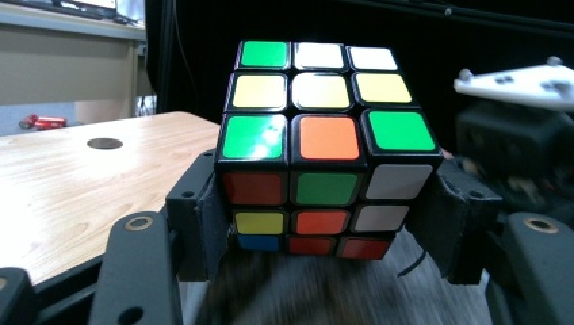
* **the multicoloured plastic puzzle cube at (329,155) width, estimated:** 0.061 metres.
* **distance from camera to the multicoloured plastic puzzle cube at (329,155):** 0.079 metres.
